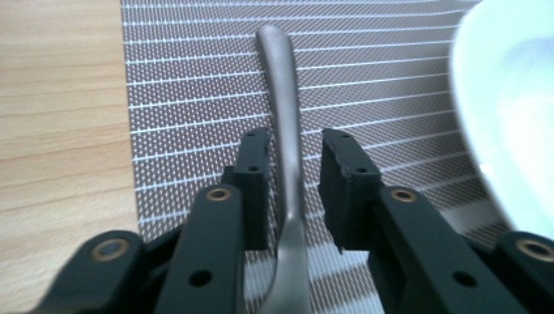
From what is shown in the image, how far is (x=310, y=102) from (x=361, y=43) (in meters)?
0.058

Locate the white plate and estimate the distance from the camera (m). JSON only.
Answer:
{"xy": [502, 98], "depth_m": 0.147}

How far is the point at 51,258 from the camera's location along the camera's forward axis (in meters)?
0.095

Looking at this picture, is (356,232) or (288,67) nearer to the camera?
(356,232)

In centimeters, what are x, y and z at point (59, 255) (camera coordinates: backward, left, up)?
(-9.6, 7.4, -3.4)

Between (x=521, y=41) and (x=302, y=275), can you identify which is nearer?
(x=302, y=275)

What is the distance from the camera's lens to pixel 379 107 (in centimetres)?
14.9

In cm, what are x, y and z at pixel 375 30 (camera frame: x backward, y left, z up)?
(-17.5, -6.1, 7.8)

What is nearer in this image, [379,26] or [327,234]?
[327,234]

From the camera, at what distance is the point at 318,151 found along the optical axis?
13.1 cm

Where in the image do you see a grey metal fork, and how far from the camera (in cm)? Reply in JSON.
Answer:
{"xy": [288, 151], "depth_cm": 11.1}

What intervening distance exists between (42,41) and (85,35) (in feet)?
0.058

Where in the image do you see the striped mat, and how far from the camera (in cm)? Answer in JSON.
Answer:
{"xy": [196, 98], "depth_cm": 13.1}

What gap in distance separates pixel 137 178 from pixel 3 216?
4.4 centimetres

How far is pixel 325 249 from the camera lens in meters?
0.113

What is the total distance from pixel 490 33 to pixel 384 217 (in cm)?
13.4

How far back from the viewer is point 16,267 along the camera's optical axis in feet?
0.304

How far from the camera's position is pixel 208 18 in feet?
0.505

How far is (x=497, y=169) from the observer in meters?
0.104

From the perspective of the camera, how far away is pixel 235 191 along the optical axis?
7.3 centimetres
